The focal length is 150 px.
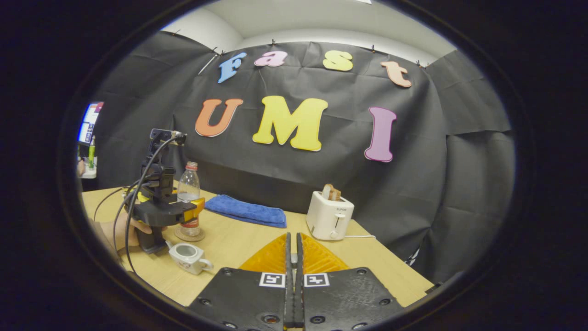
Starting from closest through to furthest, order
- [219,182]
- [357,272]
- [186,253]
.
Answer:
[357,272] → [186,253] → [219,182]

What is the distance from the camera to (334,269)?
0.07 m

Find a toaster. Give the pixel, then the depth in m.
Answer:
(328, 215), 0.471 m

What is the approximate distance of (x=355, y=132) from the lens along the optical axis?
63.9 centimetres

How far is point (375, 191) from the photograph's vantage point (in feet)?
2.14

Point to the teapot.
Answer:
(188, 256)

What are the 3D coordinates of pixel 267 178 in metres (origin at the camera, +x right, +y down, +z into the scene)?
(-0.117, -0.007, 0.755)

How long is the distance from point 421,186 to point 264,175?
81.7 cm

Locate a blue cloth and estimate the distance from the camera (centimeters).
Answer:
(245, 211), 62.3 centimeters

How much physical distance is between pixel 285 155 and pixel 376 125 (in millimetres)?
480

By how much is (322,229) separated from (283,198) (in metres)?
0.32

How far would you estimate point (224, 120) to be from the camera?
775 millimetres

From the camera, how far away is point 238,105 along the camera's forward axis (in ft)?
2.47

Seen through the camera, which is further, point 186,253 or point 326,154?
point 326,154

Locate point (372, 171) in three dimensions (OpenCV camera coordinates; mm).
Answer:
(385, -43, 647)

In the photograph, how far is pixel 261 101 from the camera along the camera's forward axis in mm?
725

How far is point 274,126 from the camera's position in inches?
28.62

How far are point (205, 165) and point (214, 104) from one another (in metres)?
0.45

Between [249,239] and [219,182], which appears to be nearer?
[249,239]

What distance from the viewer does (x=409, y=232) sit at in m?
0.59
